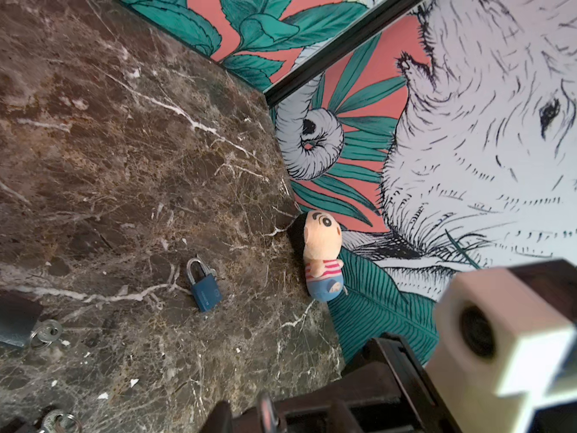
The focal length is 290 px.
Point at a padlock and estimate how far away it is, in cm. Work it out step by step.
Position in the image: (205, 289)
Edges: (196, 257), (211, 309)
Apparent size = √((211 − 196)² + (309 − 257)²) = 54 px
Physical size ≈ 6.7 cm
Distance = focal length × physical size ÷ apparent size = 290 × 6.7 ÷ 54 = 36.0 cm
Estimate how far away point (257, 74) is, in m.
0.688
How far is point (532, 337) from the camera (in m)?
0.086
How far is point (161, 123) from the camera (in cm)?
40.3
